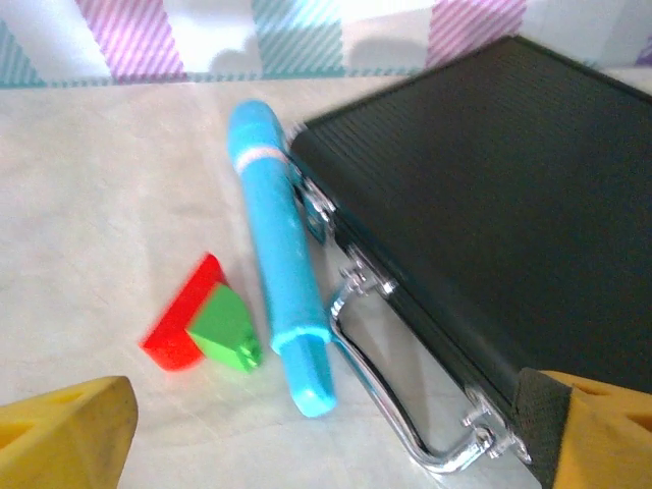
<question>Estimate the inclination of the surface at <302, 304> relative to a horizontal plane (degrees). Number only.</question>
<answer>19</answer>
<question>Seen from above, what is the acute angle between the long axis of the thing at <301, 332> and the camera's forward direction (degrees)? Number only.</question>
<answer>7</answer>
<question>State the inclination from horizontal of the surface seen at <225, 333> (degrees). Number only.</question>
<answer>1</answer>
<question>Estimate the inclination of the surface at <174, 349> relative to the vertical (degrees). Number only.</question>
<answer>3</answer>
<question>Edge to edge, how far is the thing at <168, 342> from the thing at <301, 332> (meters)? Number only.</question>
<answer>0.018</answer>
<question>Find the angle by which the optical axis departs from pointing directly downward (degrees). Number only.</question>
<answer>38</answer>
